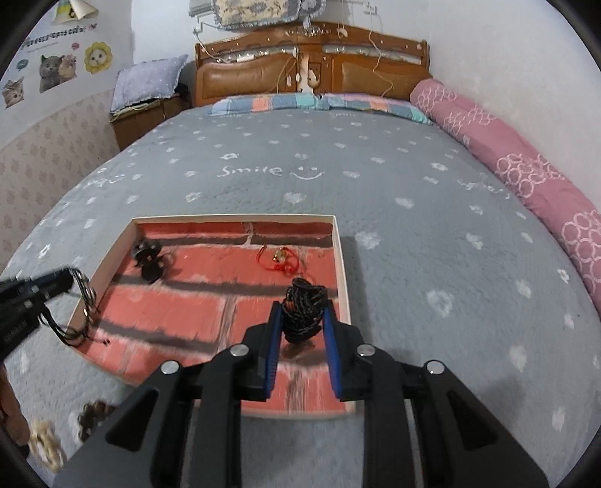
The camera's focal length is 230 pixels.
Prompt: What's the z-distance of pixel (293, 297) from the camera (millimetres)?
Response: 115 millimetres

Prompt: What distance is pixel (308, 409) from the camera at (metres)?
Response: 0.163 metres

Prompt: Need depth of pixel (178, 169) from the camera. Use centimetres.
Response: 53.8 centimetres

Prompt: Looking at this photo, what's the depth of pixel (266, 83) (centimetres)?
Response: 129.7 centimetres

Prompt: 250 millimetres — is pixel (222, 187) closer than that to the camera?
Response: no

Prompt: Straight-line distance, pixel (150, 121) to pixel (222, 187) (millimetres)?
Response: 1484 millimetres

